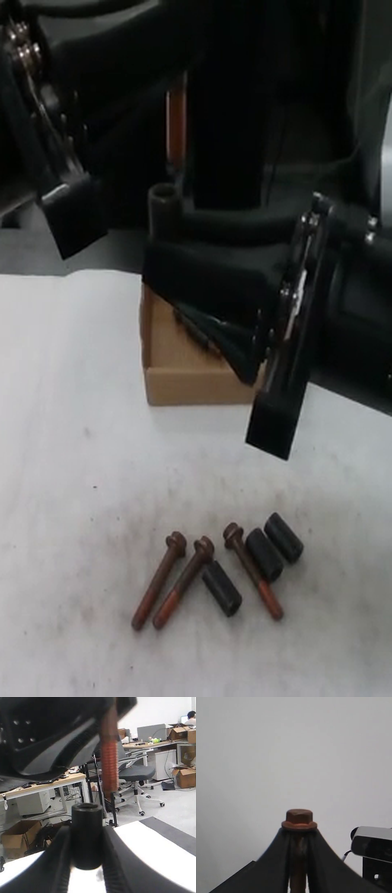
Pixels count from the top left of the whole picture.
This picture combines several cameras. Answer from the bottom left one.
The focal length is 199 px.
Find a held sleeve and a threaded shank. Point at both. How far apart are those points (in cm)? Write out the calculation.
Held sleeve: pixel (87, 820), depth ≈ 10.5 cm
Threaded shank: pixel (109, 766), depth ≈ 10.0 cm
Difference in the image plane ≈ 3.0 cm
Depth difference = 10.5 − 10.0 = 0.5 cm
Distance = √(difference in the image plane² + depth difference²) = √(3.0² + 0.5²) = 3.0 cm
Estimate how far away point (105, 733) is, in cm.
9.7
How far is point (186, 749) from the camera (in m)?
3.296
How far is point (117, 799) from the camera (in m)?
3.038
